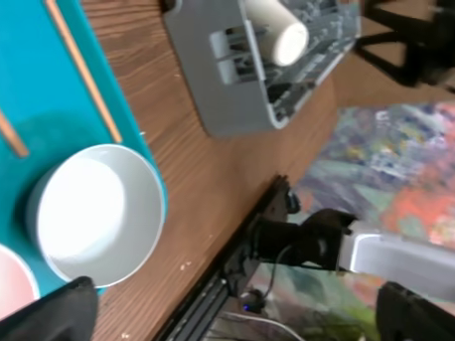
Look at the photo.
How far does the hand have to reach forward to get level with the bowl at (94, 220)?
7.5 inches ahead.

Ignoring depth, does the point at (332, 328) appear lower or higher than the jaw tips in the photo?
In the photo, the point at (332, 328) appears lower than the jaw tips.

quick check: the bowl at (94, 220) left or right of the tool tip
For the bowl at (94, 220), it's left.

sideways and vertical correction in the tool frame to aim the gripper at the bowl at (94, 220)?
Move 5.4 inches left and 3.9 inches down.

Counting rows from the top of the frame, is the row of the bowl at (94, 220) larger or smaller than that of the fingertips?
The row number is smaller for the bowl at (94, 220).

